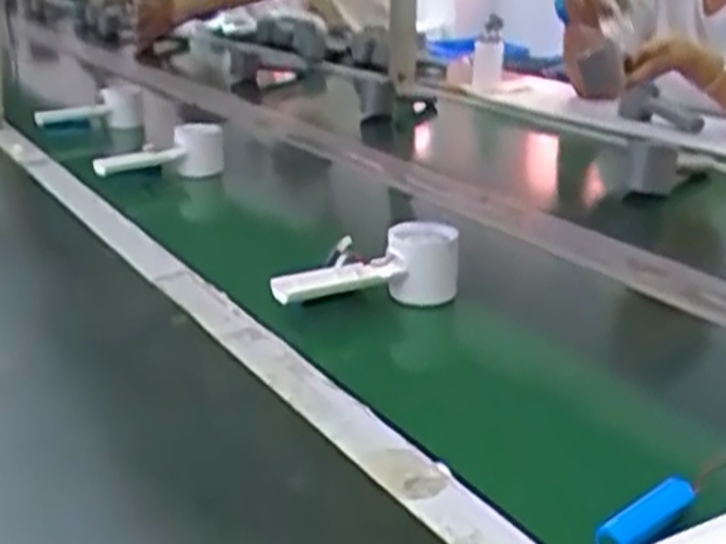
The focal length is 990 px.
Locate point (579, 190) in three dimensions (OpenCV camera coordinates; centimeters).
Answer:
(35.9, -13.6, 163.4)

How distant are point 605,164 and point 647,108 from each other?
0.169 meters

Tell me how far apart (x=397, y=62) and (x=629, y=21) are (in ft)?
1.387

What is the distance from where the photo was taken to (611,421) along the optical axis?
1442 mm

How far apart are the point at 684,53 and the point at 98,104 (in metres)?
0.758

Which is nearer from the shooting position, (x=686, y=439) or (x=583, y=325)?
(x=583, y=325)

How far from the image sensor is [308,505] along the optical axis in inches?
20.39

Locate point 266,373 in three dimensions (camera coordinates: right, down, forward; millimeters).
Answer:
(-63, 67, 650)

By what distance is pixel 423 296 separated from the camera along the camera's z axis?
0.805 metres

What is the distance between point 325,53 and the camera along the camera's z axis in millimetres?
1968

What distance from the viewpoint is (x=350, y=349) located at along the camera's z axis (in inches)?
31.63

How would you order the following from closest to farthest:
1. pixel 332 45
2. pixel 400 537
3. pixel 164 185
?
pixel 400 537 < pixel 164 185 < pixel 332 45

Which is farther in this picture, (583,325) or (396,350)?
(583,325)

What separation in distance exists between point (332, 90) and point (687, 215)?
0.985 m

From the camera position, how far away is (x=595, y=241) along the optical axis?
35.14 inches

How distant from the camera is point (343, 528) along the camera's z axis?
50.6 cm

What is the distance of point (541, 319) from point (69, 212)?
2.019 feet

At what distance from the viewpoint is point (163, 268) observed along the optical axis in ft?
2.742

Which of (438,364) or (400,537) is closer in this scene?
(400,537)

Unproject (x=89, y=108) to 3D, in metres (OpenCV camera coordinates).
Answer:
(-0.352, -0.210, 1.271)

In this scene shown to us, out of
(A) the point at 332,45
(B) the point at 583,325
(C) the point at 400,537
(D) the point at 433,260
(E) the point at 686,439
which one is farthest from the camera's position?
(A) the point at 332,45

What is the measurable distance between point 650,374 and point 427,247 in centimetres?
72.5

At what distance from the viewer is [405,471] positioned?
0.551 meters
